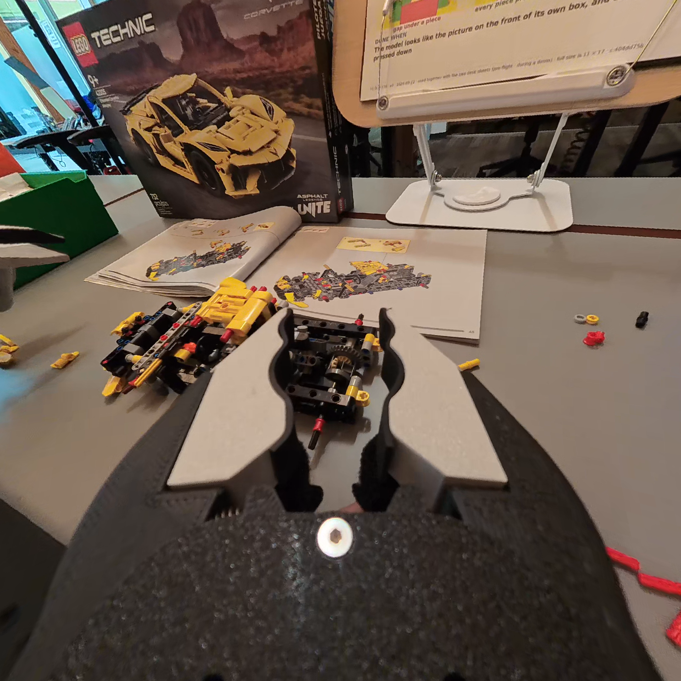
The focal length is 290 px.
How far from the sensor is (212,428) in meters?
0.07

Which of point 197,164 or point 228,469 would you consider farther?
point 197,164

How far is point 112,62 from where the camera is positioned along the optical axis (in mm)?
391

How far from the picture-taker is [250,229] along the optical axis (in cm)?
41.0

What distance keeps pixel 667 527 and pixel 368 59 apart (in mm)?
443

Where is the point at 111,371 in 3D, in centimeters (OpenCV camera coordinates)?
(-19.9, 2.7, 24.8)

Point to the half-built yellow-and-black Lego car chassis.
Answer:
(191,339)

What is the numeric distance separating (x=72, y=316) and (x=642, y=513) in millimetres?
534

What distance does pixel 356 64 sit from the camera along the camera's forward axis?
314mm

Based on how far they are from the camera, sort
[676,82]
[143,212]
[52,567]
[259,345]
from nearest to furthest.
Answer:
[259,345], [52,567], [676,82], [143,212]

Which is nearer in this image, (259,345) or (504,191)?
(259,345)

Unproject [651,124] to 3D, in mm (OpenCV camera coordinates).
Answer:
(1357, -945, 1249)

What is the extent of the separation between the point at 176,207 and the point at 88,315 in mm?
279

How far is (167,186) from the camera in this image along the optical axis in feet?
1.64

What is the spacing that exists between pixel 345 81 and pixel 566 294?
0.33m

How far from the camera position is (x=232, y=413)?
0.08 m

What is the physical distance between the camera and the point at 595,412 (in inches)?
7.03

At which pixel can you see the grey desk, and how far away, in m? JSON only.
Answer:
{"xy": [552, 405], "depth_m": 0.186}

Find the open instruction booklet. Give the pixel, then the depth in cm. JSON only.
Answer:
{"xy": [405, 265], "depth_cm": 32.2}

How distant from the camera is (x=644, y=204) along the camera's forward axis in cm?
34.1
